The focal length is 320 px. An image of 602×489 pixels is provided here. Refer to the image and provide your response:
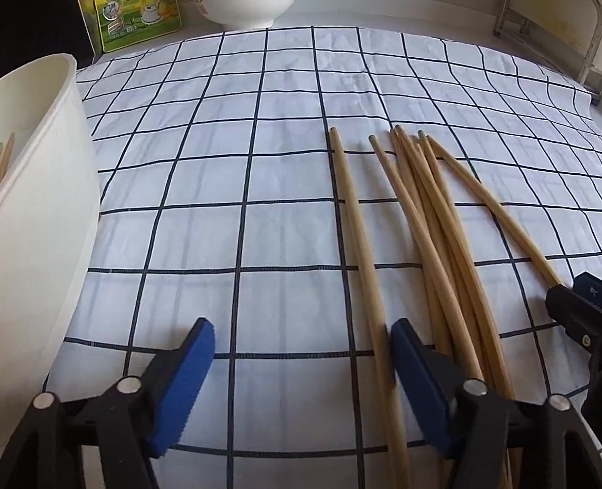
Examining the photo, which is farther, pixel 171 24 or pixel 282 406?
pixel 171 24

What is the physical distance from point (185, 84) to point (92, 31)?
25.7 cm

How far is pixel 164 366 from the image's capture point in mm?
81

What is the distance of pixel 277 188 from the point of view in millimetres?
166

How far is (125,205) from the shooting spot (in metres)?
0.162

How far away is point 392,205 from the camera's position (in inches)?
6.22

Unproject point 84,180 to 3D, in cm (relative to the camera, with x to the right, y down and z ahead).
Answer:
(-10.3, -3.0, 12.2)

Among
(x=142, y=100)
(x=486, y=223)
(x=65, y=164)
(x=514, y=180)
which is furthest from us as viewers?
(x=142, y=100)

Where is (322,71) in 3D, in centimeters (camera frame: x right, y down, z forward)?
(1.8, -15.1, 24.6)

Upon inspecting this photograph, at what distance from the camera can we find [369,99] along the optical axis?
0.719 ft

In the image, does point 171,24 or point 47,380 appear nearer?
point 47,380

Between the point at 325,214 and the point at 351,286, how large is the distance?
41mm

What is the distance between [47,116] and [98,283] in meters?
0.085

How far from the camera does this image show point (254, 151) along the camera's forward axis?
183mm

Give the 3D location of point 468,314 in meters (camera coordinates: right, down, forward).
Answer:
(0.072, 0.030, 0.120)

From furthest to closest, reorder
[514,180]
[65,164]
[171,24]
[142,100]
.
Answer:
1. [171,24]
2. [142,100]
3. [514,180]
4. [65,164]

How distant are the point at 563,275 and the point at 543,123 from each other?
184 mm

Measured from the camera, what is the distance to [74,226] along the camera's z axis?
111 mm

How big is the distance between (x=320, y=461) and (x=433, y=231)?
4.51 inches

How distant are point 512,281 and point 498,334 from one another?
3.8 cm

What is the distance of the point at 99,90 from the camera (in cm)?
24.8

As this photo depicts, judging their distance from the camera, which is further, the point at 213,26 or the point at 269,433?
the point at 213,26

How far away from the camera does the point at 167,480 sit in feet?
0.282
